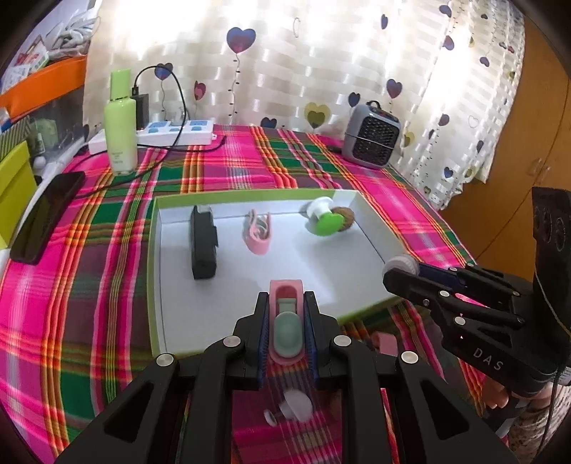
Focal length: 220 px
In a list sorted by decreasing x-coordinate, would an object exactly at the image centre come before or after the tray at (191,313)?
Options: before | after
before
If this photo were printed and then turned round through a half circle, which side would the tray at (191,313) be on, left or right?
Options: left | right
right
